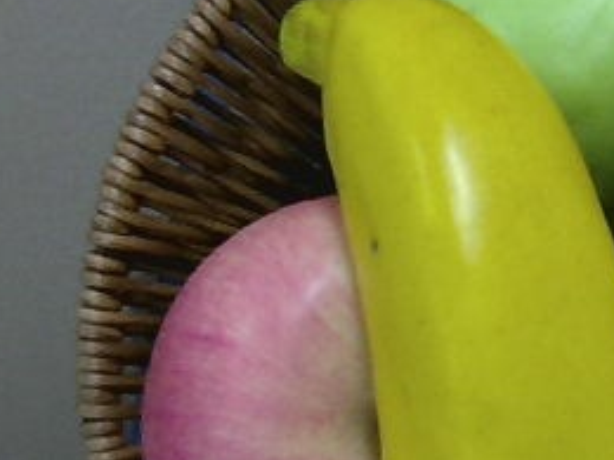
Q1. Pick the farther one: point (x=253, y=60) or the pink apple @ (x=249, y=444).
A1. Point (x=253, y=60).

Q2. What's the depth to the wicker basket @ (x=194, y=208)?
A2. 24.3 centimeters.

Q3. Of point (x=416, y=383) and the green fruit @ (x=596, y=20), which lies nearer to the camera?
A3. Point (x=416, y=383).

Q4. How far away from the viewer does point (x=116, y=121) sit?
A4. 27.4 centimeters.

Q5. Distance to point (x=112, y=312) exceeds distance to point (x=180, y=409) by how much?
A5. 3.9 centimeters.

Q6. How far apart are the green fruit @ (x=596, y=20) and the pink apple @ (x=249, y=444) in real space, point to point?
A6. 9.7 centimeters.

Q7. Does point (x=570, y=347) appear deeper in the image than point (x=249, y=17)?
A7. No.

